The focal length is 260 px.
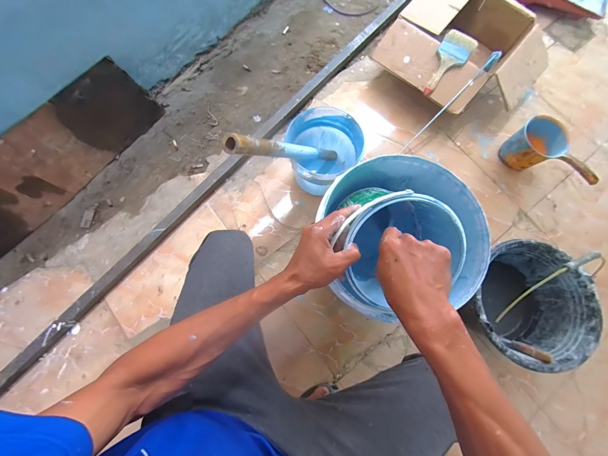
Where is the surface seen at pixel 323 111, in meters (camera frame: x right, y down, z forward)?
(0.055, -0.327, 0.733)

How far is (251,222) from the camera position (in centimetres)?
84.1

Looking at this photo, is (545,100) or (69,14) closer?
(69,14)

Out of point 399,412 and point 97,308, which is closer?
point 399,412

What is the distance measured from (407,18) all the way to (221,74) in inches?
26.41

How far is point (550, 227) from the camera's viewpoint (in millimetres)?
853

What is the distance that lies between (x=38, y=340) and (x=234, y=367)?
2.091ft

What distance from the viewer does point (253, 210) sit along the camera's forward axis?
2.784ft

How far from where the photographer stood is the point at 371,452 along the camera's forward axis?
1.379 ft

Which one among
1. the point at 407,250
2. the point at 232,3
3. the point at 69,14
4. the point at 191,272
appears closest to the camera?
the point at 407,250

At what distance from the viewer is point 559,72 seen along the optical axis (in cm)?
97.1

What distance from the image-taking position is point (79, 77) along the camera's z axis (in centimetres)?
71.4

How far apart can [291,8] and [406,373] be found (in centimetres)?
129.2

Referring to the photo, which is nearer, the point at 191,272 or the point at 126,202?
the point at 191,272

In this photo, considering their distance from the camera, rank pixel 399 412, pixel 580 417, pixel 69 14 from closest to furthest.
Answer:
pixel 399 412 → pixel 69 14 → pixel 580 417

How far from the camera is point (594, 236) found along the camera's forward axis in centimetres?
84.7

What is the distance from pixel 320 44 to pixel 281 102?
285mm

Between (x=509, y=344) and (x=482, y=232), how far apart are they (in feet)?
1.347

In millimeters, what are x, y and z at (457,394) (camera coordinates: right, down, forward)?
(146, 158, 248)

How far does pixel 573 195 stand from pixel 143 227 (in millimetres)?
1424

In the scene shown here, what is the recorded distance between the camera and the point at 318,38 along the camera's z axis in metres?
1.008

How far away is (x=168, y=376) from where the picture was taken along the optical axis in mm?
325

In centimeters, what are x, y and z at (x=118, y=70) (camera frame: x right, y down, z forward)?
(-54.3, -46.0, 76.4)
